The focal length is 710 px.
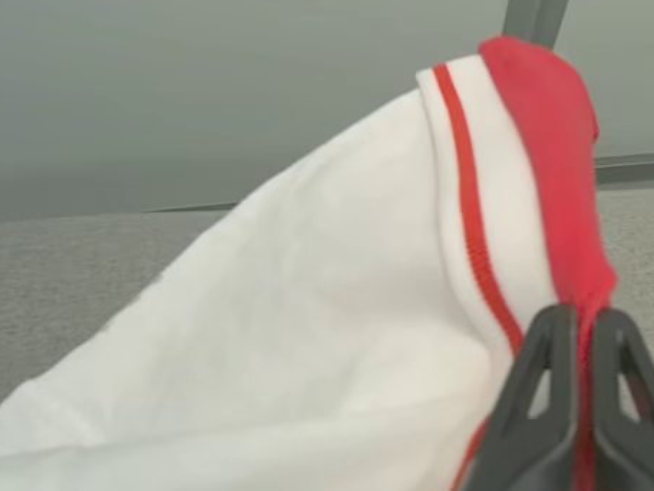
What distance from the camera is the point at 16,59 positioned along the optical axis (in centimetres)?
57.4

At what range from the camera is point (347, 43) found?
1.948ft

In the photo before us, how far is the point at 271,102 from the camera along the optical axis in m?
0.633

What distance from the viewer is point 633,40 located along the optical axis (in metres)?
0.641

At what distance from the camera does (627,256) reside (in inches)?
14.81

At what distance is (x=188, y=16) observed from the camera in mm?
559

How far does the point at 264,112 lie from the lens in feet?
2.101

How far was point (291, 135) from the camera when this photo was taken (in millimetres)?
666
